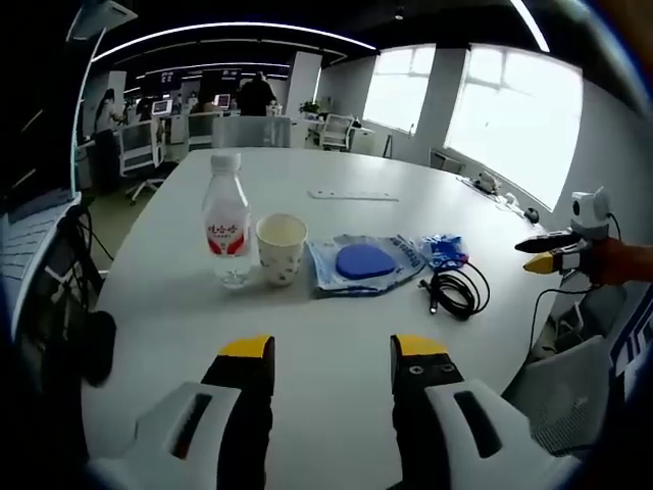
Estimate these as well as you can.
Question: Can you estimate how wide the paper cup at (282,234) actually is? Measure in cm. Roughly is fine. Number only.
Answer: 5

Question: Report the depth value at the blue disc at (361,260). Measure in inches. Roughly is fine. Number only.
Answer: 14

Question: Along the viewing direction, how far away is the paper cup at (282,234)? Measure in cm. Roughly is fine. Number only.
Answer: 30

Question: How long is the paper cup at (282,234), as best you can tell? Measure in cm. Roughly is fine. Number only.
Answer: 10

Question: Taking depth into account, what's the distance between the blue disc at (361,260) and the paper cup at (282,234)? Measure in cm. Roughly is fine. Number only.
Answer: 14

